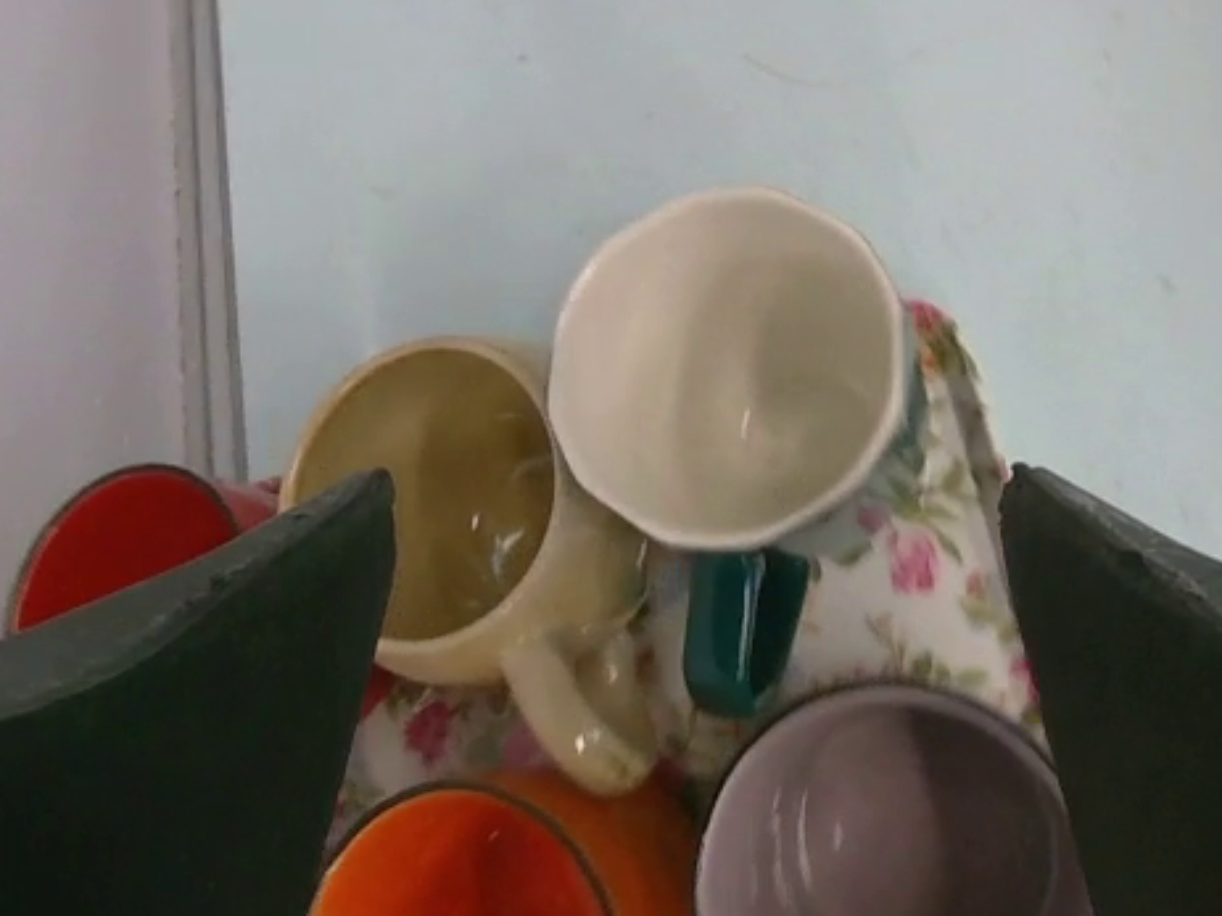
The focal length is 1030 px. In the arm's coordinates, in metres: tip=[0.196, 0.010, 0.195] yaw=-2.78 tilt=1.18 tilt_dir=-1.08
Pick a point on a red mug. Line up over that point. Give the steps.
Red mug: pixel (141, 521)
Spot straight below the gripper: (888, 581)
Gap right in the image ~ -0.217 m
Gap up in the image ~ 0.019 m
Image right, in the arm's axes = (cos(yaw), sin(yaw)) = (cos(-2.78), sin(-2.78)) = (-0.935, -0.354)
Image up, in the arm's axes = (-sin(yaw), cos(yaw)) = (0.354, -0.935)
Move = gap right * image right + gap up * image up = -0.217 * (-0.935, -0.354) + 0.019 * (0.354, -0.935) = (0.210, 0.059) m
Goal = tip + move = (0.196, 0.010) + (0.210, 0.059) = (0.406, 0.069) m
Distance to move = sqrt(0.210**2 + 0.059**2) = 0.218 m
Already lined up (within 0.02 m)? 0.218 >= 0.02, so no
